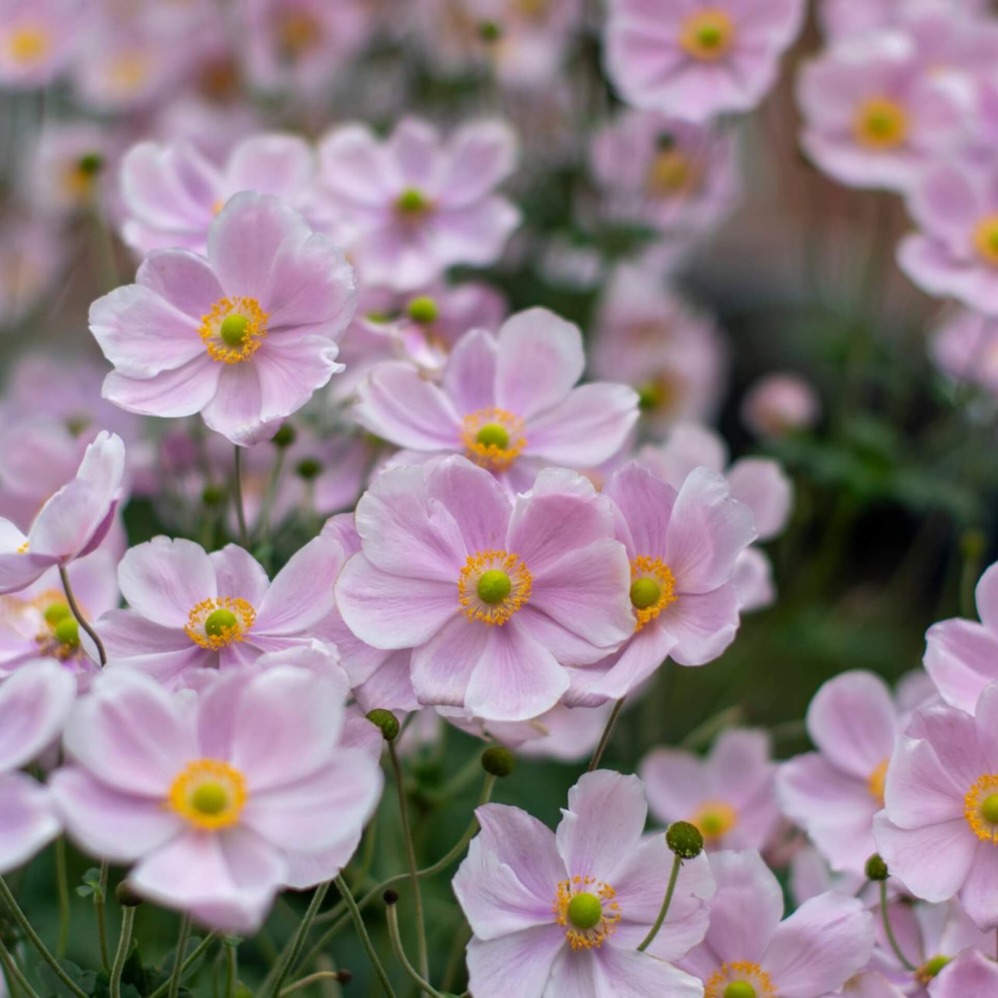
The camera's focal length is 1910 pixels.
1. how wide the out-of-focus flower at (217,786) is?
0.065 metres
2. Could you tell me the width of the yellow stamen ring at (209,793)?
0.015 metres
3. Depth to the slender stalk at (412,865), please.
0.443 metres
